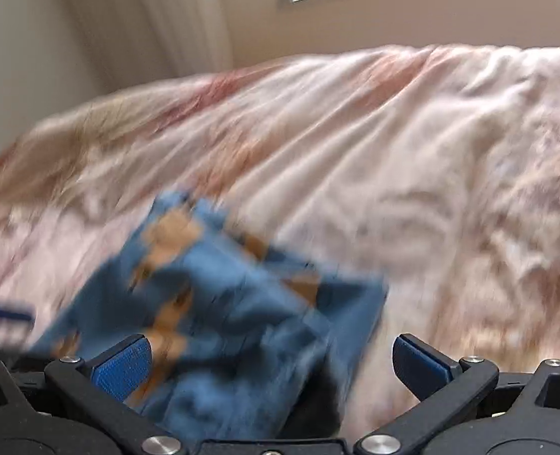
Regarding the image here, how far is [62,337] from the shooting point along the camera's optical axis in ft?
0.714

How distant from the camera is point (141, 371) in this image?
116mm

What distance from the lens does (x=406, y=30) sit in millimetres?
1332

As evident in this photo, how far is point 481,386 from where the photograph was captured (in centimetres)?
7.3

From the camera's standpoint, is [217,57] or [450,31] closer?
[450,31]

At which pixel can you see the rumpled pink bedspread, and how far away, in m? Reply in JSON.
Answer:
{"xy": [442, 178], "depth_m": 0.235}

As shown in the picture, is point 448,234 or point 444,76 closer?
point 448,234

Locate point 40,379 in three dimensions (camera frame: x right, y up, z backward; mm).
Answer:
(-63, -39, -78)

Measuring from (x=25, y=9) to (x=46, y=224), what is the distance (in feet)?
6.739

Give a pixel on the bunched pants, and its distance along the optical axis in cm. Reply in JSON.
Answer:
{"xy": [228, 303], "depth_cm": 18.5}

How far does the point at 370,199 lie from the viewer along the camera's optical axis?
0.815ft

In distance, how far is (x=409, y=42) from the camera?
1357 millimetres

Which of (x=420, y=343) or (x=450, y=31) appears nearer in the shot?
(x=420, y=343)

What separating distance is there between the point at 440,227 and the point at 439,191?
0.100 ft

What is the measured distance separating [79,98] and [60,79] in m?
0.190

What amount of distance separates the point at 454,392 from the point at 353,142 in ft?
0.838

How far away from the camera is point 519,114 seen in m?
0.253

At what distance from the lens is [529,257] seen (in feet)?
0.568

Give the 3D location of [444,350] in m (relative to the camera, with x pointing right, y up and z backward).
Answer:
(0.078, -0.058, -0.159)
